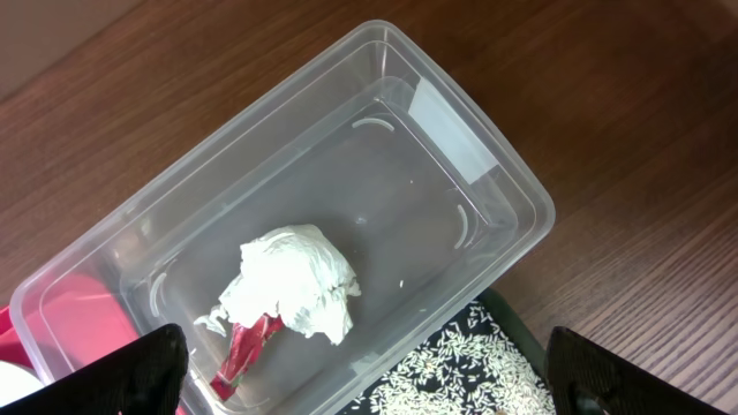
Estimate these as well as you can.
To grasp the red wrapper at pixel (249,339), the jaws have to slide left.
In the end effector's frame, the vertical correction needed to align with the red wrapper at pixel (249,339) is 0.151 meters down.
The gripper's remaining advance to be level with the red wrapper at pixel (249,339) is 0.156 meters.
